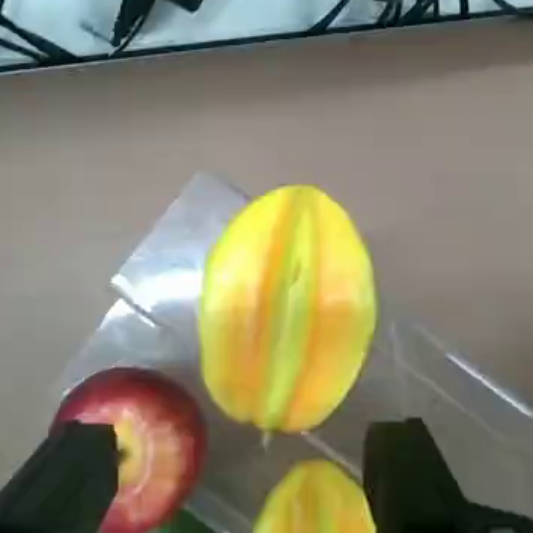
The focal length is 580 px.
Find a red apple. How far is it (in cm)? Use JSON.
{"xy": [154, 417], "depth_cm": 26.9}
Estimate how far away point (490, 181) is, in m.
0.459
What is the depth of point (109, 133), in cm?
43.7
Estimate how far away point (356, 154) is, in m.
0.452
